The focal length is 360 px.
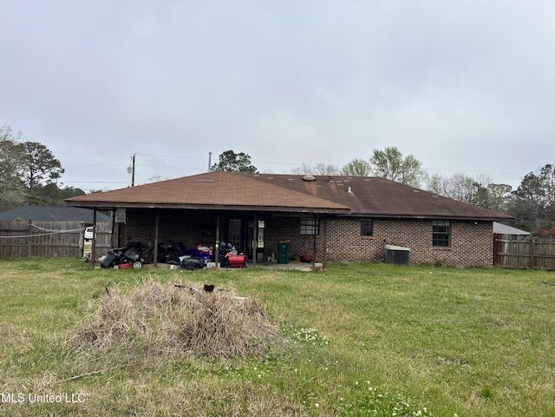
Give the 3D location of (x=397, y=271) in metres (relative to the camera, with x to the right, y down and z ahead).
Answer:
(4.45, 2.33, 13.34)

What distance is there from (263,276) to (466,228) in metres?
10.5

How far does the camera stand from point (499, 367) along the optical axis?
14.6 ft

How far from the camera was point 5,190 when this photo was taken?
30.5m

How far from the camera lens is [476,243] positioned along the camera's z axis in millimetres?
16219

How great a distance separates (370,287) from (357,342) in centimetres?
504

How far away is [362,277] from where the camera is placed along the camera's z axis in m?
11.7

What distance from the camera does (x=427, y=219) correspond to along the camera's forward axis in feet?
53.0

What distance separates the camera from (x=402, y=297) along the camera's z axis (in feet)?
28.0

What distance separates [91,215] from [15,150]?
26.7 ft

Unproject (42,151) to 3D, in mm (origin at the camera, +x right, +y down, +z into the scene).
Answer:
(-29321, -7100, 45031)

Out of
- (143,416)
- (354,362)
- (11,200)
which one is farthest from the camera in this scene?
(11,200)

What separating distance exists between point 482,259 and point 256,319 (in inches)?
573

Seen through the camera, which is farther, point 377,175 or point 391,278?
point 377,175

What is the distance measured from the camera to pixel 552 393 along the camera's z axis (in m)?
3.76

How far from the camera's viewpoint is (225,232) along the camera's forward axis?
15.5 metres

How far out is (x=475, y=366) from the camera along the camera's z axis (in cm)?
448

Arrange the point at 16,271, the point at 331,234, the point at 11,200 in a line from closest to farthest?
the point at 16,271 < the point at 331,234 < the point at 11,200

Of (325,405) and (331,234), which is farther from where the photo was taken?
(331,234)

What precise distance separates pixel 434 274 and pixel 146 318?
36.0 feet

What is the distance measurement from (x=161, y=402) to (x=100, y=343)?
1.67m

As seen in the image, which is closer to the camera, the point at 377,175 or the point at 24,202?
the point at 24,202

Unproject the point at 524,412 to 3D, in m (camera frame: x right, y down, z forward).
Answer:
(2.31, 1.90, 3.37)
